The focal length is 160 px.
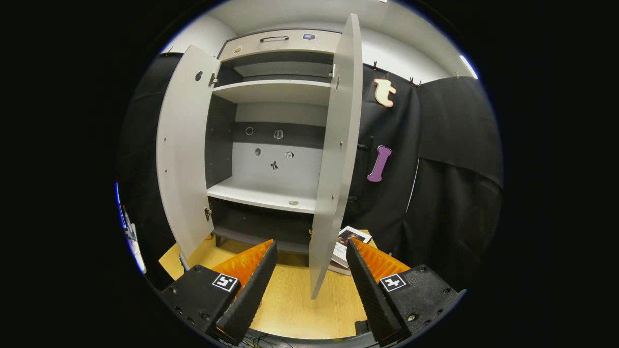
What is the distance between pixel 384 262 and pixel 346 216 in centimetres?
105.5

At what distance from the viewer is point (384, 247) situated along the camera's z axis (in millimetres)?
1128

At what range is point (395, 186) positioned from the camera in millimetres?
1023

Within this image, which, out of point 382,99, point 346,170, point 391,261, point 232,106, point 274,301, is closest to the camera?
point 391,261

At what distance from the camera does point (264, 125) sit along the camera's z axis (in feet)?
2.425

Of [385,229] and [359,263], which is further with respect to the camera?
[385,229]

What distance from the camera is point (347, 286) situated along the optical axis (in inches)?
17.26

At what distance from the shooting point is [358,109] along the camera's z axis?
0.201m

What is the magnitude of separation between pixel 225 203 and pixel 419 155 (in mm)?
1368

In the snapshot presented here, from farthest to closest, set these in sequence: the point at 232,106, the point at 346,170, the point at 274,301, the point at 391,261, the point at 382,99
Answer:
the point at 382,99 → the point at 232,106 → the point at 274,301 → the point at 346,170 → the point at 391,261

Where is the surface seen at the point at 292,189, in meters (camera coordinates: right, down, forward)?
(-0.081, 0.082, 0.739)

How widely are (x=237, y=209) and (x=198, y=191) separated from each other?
336mm

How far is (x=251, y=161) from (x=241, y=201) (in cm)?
32.1

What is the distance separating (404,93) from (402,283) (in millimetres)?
1355

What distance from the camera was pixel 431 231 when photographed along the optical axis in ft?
2.481

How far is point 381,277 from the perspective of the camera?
0.228 ft

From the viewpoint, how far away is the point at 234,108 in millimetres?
664

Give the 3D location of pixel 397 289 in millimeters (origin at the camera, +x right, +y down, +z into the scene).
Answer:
(50, 70, 47)

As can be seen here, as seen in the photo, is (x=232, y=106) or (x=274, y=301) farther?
(x=232, y=106)

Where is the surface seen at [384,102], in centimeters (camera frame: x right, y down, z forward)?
(54.2, -61.0, 89.1)

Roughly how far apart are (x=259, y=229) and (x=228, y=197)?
0.231 m

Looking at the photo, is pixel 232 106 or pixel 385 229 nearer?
pixel 232 106

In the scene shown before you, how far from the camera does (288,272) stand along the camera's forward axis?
51.6 centimetres
